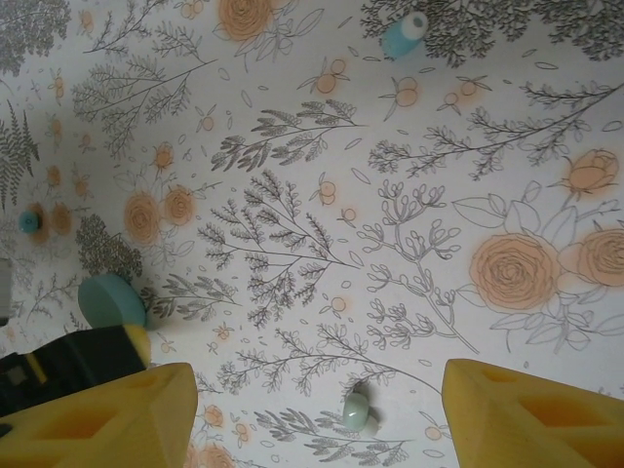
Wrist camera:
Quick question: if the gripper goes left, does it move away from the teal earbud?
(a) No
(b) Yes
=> b
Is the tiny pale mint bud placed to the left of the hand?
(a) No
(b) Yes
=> a
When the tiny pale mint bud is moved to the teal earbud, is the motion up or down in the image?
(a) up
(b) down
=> a
